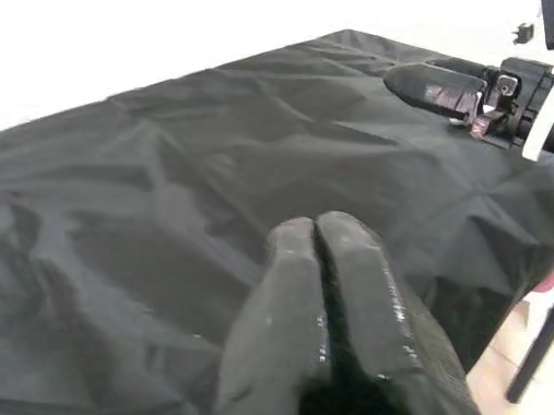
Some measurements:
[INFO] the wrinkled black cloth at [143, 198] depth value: 0.37 m
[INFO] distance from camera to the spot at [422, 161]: 0.41 m
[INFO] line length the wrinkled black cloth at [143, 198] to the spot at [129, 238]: 0.05 m
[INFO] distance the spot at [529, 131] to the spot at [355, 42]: 0.55 m
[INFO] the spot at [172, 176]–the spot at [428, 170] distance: 0.23 m
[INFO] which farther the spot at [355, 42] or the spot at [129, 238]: the spot at [355, 42]
